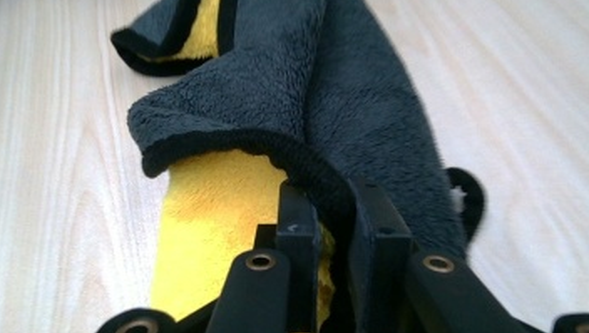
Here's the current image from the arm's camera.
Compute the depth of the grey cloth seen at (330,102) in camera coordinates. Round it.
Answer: 6 in.
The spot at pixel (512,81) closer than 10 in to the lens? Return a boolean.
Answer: True
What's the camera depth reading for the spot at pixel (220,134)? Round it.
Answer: 4 in.
